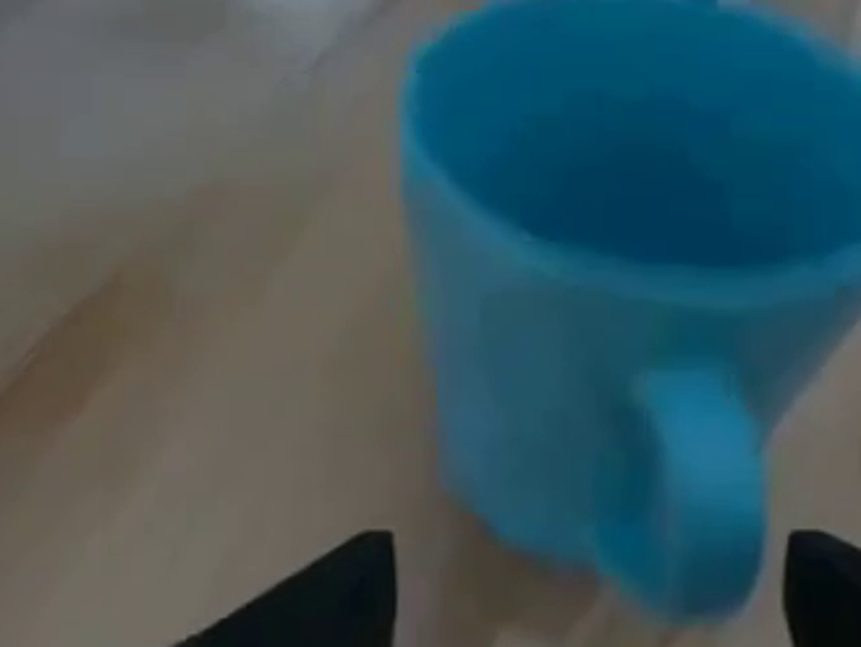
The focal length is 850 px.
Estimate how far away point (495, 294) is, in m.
0.128
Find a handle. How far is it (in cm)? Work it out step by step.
Location: (681, 540)
Endpoints: (662, 613), (722, 377)
Span in the image = √((722 - 662)² + (613 - 377)²) = 244 px
Physical span ≈ 3.6 cm
Distance = focal length · physical span / span in the image = 850 · 3.6 / 244 = 12.5 cm
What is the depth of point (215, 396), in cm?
21.8
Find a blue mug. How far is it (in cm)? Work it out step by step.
Location: (668, 168)
Endpoints: (492, 529), (724, 2)
Span in the image = √((724 - 492)² + (529 - 2)²) = 576 px
Physical span ≈ 11.6 cm
Distance = focal length · physical span / span in the image = 850 · 11.6 / 576 = 17.1 cm
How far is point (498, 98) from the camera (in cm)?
16.3
